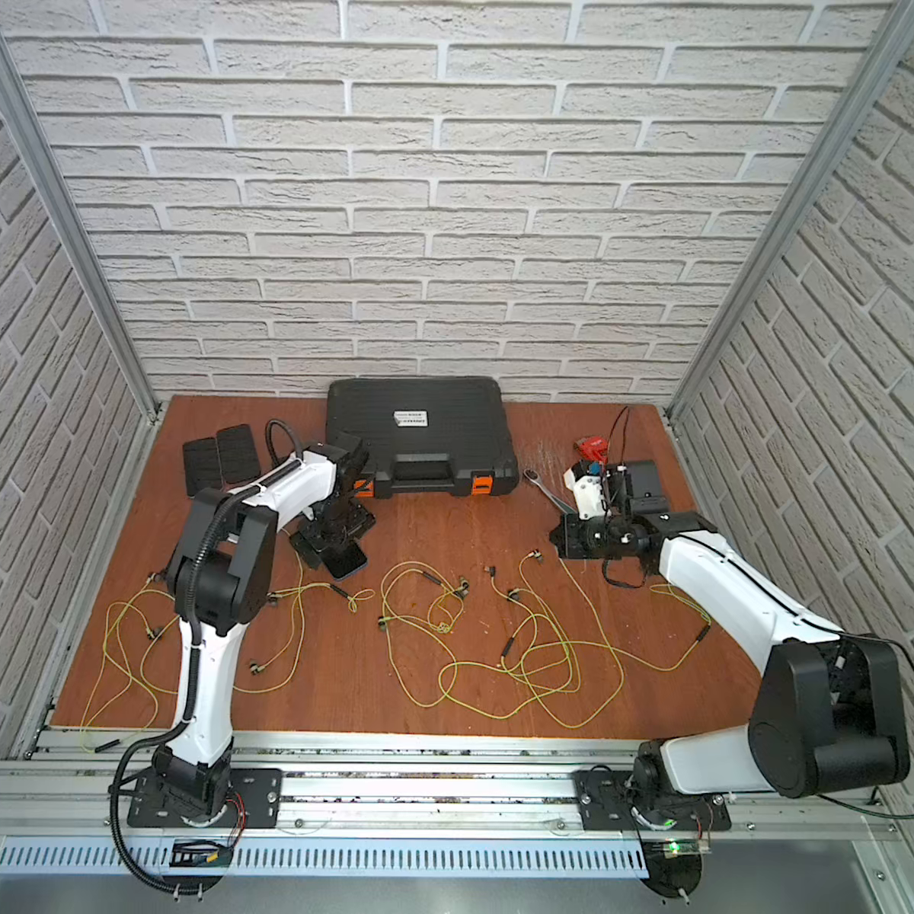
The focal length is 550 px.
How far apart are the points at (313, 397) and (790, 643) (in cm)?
98.7
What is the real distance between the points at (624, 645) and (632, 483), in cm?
34.7
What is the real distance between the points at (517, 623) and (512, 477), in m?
0.273
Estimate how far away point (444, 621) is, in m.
0.914
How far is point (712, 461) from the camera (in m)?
1.147
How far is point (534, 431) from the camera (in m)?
1.198
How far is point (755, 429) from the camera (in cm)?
101.3
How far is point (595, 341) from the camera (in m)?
1.148
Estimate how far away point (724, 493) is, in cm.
110.3
